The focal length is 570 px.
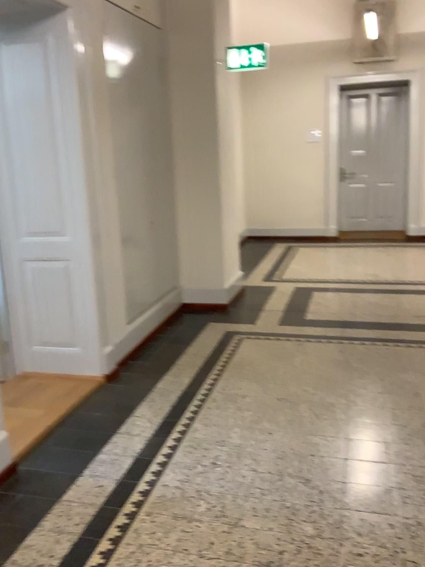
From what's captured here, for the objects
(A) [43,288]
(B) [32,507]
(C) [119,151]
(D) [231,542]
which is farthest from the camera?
(C) [119,151]

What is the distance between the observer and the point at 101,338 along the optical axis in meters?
3.74

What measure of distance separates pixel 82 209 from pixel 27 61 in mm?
953

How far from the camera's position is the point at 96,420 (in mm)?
3209

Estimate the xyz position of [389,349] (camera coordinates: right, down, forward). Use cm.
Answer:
(128, 47, 413)

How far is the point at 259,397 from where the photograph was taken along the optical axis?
3455mm

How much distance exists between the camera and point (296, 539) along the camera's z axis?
2214mm

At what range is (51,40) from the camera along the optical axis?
3294 mm

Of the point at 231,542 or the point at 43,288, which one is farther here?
the point at 43,288

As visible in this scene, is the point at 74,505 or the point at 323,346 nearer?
the point at 74,505

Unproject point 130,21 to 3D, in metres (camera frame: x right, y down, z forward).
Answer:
(-0.62, -1.98, 4.20)

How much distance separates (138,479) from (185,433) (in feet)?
1.51

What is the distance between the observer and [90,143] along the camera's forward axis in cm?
352

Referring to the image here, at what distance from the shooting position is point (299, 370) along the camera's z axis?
382 cm

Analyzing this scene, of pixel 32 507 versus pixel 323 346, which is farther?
pixel 323 346

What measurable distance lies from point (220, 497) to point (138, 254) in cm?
239

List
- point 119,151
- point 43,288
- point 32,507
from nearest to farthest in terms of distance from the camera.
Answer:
point 32,507 < point 43,288 < point 119,151

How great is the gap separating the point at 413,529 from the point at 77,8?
3226mm

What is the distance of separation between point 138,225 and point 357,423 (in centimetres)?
229

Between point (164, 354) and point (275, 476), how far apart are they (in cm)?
174

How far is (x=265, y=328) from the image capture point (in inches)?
184

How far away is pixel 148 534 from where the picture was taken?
2261mm

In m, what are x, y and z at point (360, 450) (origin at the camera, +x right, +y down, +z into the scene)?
(0.73, 0.82, 2.83)
